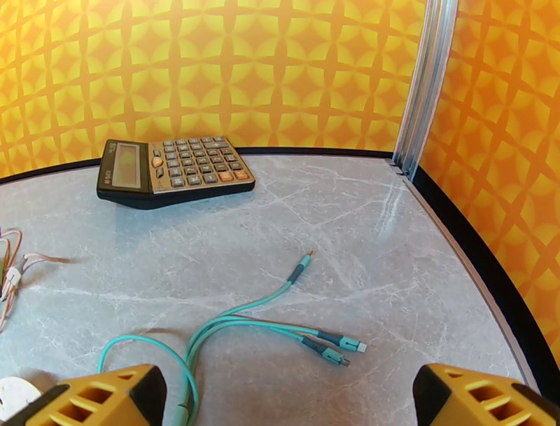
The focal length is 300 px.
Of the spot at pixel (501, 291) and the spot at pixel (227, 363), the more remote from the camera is the spot at pixel (501, 291).
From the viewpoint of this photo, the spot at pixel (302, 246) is 285mm away.
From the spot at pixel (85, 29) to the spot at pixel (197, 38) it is 186mm.
